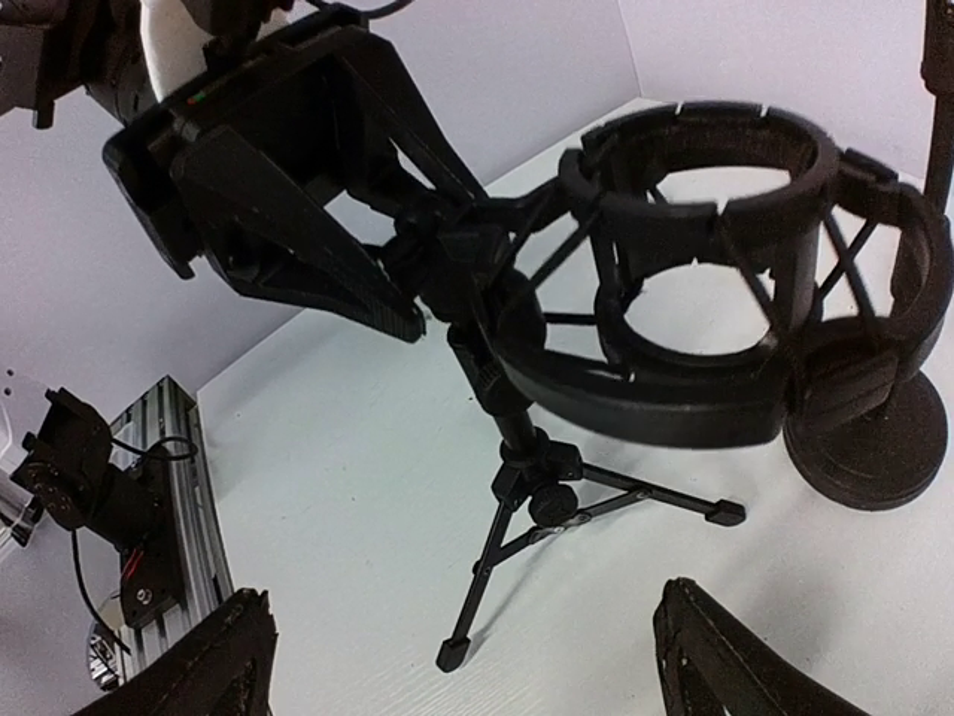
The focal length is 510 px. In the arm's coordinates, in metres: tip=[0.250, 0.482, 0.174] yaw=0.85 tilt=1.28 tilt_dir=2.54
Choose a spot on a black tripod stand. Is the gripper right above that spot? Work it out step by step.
Black tripod stand: pixel (515, 492)
Where the gripper would land: (594, 702)
Gap right in the picture ≈ -0.013 m
Gap up in the picture ≈ 0.088 m
Picture right, in the arm's axes = (cos(yaw), sin(yaw)) = (cos(0.85), sin(0.85)) = (0.660, 0.751)
Picture up, in the arm's axes = (-sin(yaw), cos(yaw)) = (-0.751, 0.660)
Move = gap right * picture right + gap up * picture up = -0.013 * (0.660, 0.751) + 0.088 * (-0.751, 0.660) = (-0.075, 0.048) m
New position = tip + move = (0.250, 0.482) + (-0.075, 0.048) = (0.175, 0.530) m
Distance to move = sqrt((-0.075)^2 + 0.048^2) = 0.089 m
Lined up (within 0.02 m)? 0.089 >= 0.02, so no
